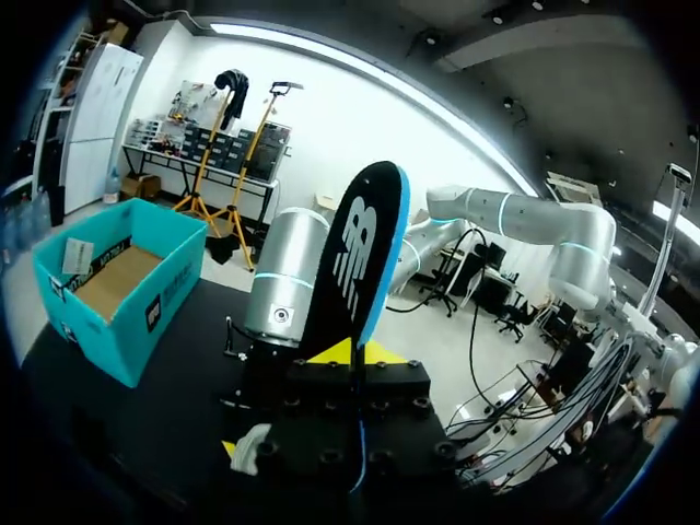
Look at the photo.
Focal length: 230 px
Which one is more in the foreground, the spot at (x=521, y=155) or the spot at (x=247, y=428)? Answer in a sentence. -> Of the spot at (x=521, y=155) and the spot at (x=247, y=428), the shallower in depth is the spot at (x=247, y=428).
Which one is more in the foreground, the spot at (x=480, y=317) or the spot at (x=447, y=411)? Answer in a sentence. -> Of the spot at (x=480, y=317) and the spot at (x=447, y=411), the shallower in depth is the spot at (x=447, y=411).
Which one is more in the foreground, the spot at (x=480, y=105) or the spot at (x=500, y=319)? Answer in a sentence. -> Of the spot at (x=480, y=105) and the spot at (x=500, y=319), the shallower in depth is the spot at (x=480, y=105).
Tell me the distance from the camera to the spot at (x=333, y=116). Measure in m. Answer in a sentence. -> Along the camera's viewing axis, the spot at (x=333, y=116) is 2.50 m out.
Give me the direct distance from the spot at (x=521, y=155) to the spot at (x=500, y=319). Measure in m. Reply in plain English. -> Straight-line distance, the spot at (x=521, y=155) to the spot at (x=500, y=319): 2.92 m.
